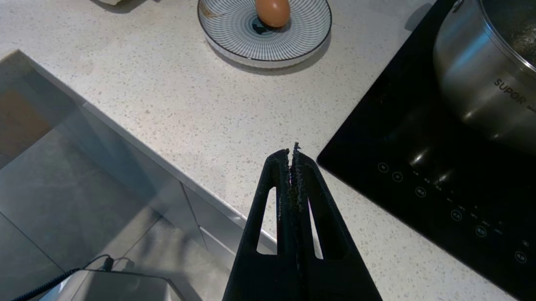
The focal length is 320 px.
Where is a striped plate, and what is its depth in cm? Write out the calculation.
Pixel: (258, 45)
Opposite edges: (205, 34), (328, 34)
Size in the image = 328 - 205 = 123 px
Physical size ~ 16.2 cm
Distance from the camera = focal length * physical size / size in the image = 320 * 16.2 / 123 = 42.1 cm
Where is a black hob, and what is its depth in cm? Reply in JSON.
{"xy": [480, 195], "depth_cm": 35.6}
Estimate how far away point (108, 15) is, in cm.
43.4
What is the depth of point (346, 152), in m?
0.367
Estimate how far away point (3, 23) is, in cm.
41.8
